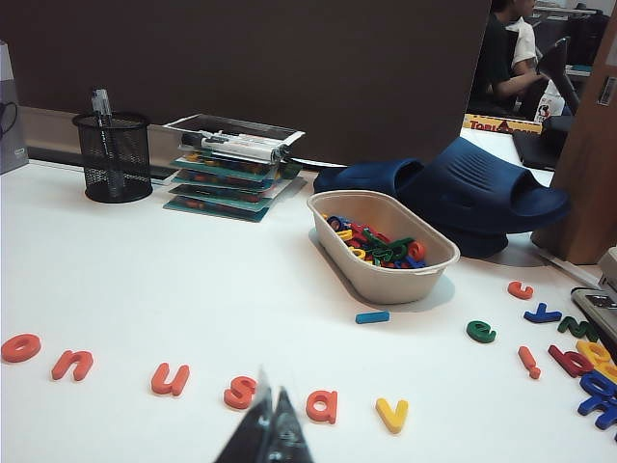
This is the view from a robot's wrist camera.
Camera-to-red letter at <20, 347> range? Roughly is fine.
33 centimeters
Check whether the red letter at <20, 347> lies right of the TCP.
nope
